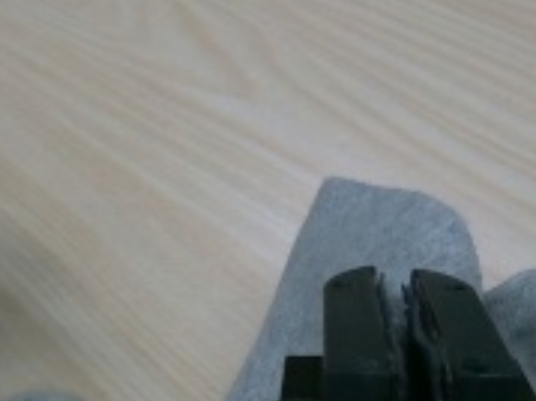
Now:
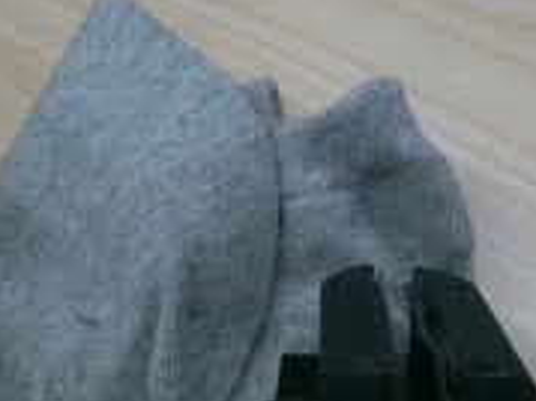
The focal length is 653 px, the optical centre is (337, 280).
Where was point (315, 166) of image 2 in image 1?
hidden
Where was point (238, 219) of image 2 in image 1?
hidden
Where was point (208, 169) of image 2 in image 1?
hidden
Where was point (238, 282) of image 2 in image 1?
out of view
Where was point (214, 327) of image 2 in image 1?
out of view
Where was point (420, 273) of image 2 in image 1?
on the gripper
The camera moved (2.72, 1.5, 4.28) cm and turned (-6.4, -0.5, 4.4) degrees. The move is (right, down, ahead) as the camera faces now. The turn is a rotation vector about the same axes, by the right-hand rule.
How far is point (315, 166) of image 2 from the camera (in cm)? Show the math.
Same point in image 1: hidden, so can't triangulate
Estimated depth: about 11.0 cm
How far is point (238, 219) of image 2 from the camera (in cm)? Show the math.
Same point in image 1: hidden, so can't triangulate
Estimated depth: about 10.5 cm
